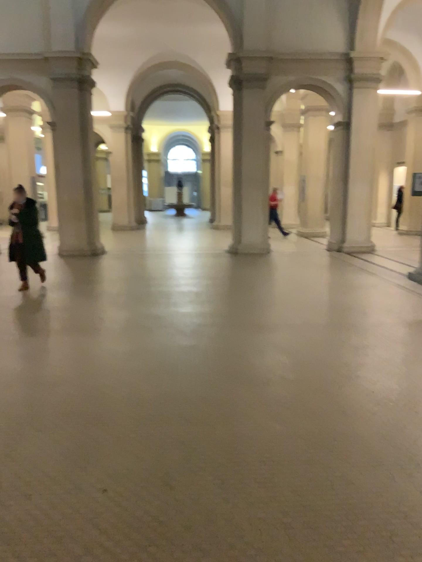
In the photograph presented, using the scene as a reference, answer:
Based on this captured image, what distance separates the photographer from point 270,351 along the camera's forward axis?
4461 millimetres

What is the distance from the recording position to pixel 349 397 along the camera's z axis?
3.49m

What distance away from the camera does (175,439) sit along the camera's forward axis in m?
2.92

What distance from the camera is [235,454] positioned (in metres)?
2.76

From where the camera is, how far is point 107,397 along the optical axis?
3486mm

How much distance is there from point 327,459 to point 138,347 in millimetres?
2346

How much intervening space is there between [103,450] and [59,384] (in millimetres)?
1095

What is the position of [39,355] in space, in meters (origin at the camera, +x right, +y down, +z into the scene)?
(-1.58, 0.75, 4.36)

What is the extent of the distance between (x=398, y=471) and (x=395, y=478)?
70mm

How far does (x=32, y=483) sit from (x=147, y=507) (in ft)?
2.18

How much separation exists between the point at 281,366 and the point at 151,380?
1.13 m

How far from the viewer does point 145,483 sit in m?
2.49

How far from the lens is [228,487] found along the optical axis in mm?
2457

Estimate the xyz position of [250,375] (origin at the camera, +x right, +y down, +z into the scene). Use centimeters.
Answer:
(34, 83, 390)

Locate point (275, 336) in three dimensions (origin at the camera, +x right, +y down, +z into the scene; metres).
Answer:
(0.67, 0.64, 4.90)

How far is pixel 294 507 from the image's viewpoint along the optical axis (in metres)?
2.31

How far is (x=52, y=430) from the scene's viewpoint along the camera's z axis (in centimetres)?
303
